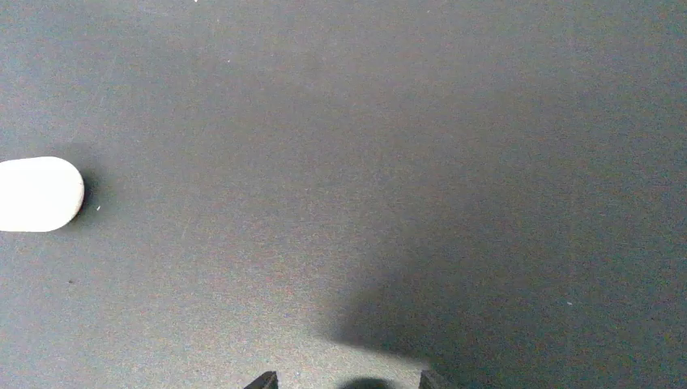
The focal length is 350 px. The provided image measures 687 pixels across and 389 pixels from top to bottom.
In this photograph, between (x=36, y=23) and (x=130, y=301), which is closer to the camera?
(x=130, y=301)

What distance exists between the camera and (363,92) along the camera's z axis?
14.2cm

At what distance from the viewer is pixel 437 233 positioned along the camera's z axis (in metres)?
0.121

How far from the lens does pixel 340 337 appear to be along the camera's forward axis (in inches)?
4.96

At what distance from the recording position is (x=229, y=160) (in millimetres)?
160

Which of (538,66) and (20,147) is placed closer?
(538,66)

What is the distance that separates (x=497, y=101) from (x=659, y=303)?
7.6 cm

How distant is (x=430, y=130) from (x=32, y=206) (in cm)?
20.7

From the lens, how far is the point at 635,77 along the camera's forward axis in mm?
108

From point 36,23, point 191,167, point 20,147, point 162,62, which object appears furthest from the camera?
point 36,23

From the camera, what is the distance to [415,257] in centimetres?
12.2

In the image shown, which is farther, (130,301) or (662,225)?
(130,301)

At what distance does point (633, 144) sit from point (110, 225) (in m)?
0.224

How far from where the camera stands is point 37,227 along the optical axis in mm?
186

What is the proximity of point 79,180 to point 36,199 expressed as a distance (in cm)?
2.3

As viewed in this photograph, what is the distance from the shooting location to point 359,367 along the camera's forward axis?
0.399 feet

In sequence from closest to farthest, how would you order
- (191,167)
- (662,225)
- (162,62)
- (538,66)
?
(662,225)
(538,66)
(191,167)
(162,62)

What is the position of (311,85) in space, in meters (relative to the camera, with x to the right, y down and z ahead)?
(-0.012, -0.048, 0.152)

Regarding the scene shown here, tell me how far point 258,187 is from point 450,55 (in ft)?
0.306

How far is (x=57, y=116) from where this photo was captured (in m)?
0.218

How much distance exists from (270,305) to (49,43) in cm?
24.8

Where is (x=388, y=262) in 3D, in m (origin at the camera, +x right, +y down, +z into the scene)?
(0.017, 0.024, 0.125)

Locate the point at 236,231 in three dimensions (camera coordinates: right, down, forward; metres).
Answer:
(-0.044, 0.015, 0.151)
